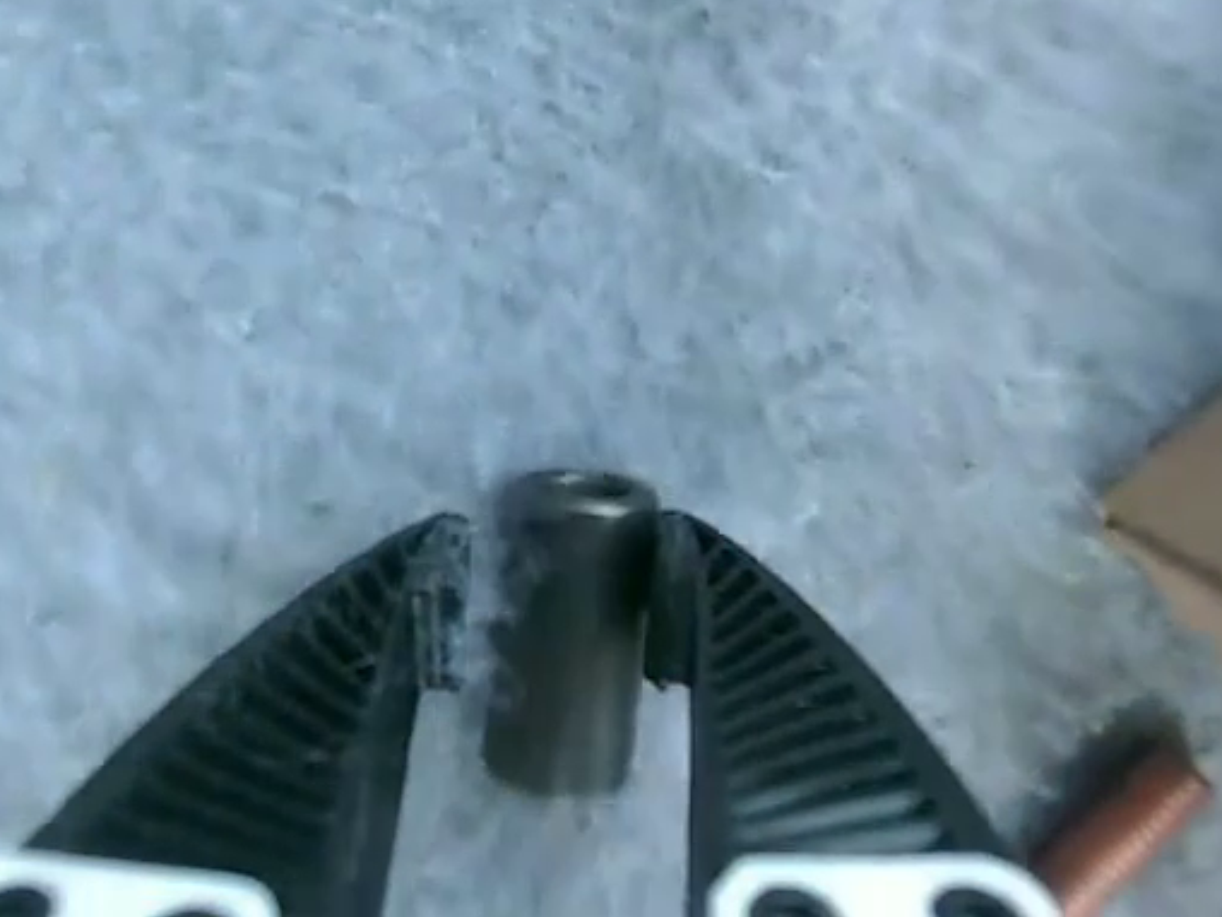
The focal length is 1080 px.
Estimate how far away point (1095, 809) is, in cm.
12.8
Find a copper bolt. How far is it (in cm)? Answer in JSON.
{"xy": [1114, 833], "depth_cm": 12.5}
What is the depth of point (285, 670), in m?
0.10
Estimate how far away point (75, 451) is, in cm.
13.2
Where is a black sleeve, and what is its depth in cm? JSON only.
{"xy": [571, 631], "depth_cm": 11.6}
